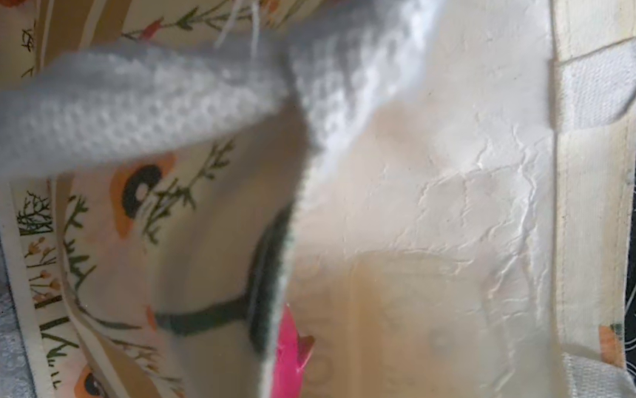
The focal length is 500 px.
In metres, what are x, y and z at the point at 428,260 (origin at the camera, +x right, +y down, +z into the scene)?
(0.064, 0.036, 0.308)

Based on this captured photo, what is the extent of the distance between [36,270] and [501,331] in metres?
0.269

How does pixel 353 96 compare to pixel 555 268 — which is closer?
pixel 353 96

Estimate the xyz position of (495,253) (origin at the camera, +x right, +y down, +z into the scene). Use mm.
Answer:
(98, 31, 296)

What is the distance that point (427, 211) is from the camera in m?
0.306

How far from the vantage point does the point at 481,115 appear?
0.890 feet

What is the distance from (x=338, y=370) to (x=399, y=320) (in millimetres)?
49

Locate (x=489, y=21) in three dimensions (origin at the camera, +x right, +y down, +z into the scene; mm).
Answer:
(73, -70, 238)

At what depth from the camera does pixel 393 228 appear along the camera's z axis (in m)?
0.308

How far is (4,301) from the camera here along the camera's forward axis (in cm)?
25.8

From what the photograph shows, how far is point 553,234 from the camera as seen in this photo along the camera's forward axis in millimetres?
283

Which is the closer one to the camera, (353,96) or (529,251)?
(353,96)

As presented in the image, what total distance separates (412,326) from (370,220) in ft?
0.211

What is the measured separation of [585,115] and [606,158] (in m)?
0.026

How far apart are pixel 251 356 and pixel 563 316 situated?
0.256 m

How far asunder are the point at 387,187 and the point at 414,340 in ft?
0.284

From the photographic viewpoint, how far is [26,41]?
0.286 m

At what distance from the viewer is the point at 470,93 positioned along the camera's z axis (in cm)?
26.3

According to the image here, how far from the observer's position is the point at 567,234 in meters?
0.281

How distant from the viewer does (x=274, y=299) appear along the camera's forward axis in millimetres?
69
